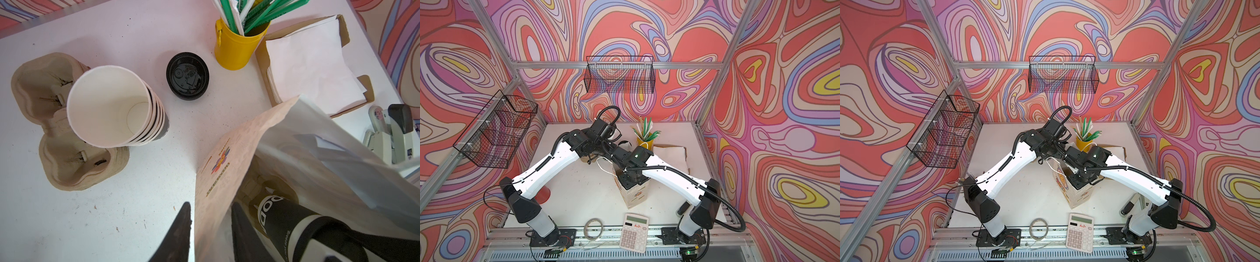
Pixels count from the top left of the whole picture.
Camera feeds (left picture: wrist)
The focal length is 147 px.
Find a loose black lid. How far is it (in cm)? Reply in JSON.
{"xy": [187, 75], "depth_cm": 32.9}
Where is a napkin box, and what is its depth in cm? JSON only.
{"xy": [311, 68], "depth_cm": 34.7}
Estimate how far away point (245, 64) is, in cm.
36.8
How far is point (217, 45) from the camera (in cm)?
32.8
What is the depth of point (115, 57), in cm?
34.7
